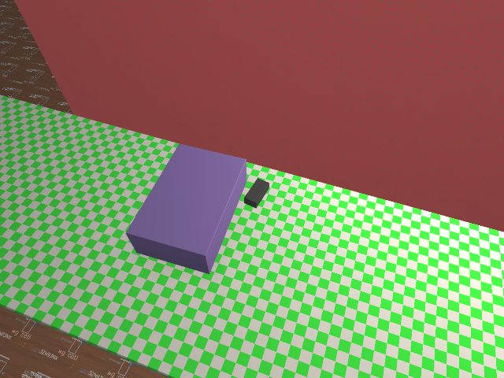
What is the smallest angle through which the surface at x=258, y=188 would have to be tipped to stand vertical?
approx. 89 degrees

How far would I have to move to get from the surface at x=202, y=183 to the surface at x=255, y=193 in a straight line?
approx. 0.13 m

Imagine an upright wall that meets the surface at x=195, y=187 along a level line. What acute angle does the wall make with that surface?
approx. 90 degrees

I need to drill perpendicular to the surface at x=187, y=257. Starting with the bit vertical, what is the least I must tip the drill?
approx. 90 degrees

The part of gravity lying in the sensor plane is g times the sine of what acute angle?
approx. 37 degrees

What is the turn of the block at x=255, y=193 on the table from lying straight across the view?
approx. 61 degrees

